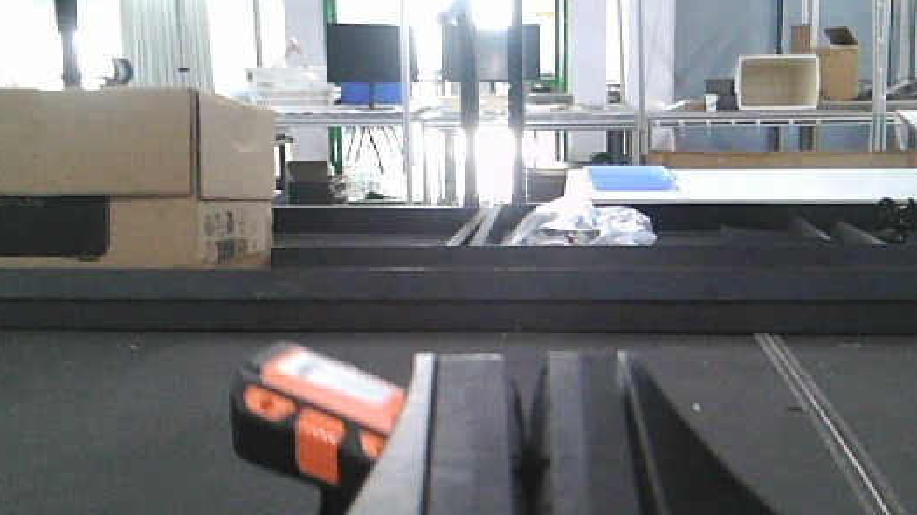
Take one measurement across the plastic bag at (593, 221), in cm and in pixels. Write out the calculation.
Physical size ≈ 27.7 cm
Opposite edges: (519, 221), (650, 221)
Apparent size = 650 − 519 = 131 px
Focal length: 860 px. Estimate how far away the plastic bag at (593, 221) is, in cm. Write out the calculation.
Distance from the camera = focal length × physical size ÷ apparent size = 860 × 27.7 ÷ 131 = 181.8 cm
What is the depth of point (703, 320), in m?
1.007
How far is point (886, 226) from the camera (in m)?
1.882
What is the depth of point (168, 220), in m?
1.050
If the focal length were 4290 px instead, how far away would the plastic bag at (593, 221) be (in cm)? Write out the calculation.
Distance from the camera = focal length × physical size ÷ apparent size = 4290 × 27.7 ÷ 131 = 907.1 cm
